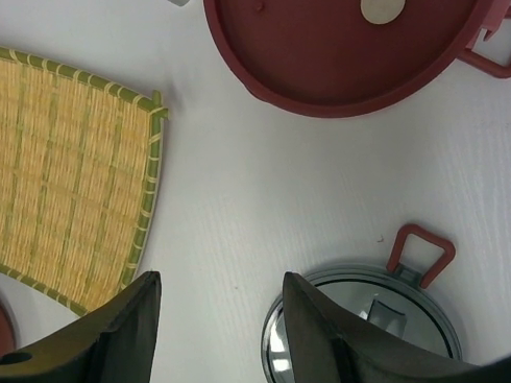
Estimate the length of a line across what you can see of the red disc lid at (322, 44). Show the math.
Physical size ~ 12.5 cm
Endpoints: (216, 44), (466, 44)
Size in pixels = 466 - 216 = 250 px
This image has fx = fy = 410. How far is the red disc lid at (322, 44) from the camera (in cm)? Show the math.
Distance from the camera = focal length * physical size / size in pixels = 410 * 12.5 / 250 = 20.5 cm
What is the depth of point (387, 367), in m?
0.064
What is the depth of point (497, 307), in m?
0.273
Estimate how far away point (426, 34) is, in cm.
19.8
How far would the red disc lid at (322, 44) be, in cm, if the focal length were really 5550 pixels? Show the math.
Distance from the camera = focal length * physical size / size in pixels = 5550 * 12.5 / 250 = 277.5 cm
